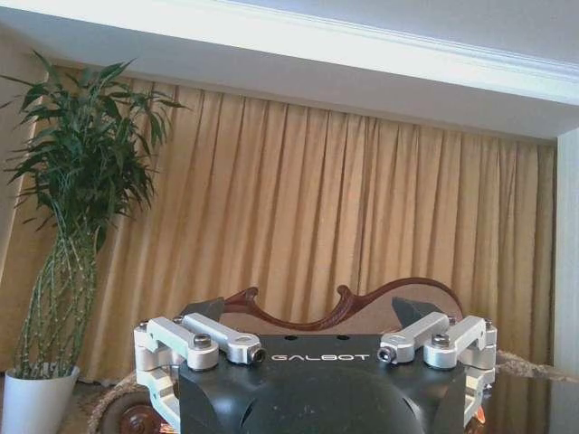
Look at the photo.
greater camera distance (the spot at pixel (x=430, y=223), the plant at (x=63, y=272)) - the spot at pixel (x=430, y=223)
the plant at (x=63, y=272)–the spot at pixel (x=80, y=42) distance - 1.44 metres
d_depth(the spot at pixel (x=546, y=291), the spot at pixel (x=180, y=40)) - 0.82 metres
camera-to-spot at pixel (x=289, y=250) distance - 2.73 metres
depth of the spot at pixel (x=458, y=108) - 2.47 metres
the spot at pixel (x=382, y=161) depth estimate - 2.90 metres
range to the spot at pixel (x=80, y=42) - 2.24 metres
